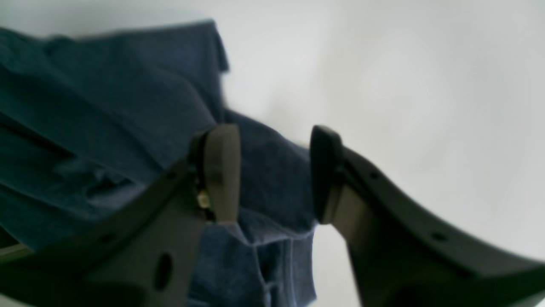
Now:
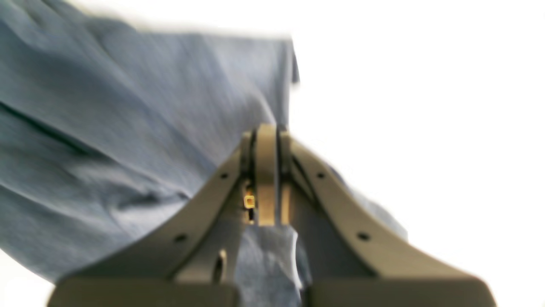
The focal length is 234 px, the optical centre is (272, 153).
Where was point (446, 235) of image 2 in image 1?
[537, 191]
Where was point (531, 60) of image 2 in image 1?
out of view
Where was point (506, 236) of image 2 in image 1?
out of view
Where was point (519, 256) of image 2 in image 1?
out of view
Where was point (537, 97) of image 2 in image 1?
out of view
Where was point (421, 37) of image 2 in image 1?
out of view
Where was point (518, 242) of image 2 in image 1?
out of view
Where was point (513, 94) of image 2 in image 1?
out of view
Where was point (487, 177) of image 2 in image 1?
out of view
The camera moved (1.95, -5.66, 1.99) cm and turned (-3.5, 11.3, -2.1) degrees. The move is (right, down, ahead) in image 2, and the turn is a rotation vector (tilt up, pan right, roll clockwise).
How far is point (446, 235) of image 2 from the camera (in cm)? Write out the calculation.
Match in image 1: (537, 191)
Lens distortion: too large to triangulate
Estimated depth ≈ 24.5 cm
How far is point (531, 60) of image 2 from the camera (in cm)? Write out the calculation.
Match in image 1: out of view, so can't triangulate
Estimated depth ≈ 24.9 cm
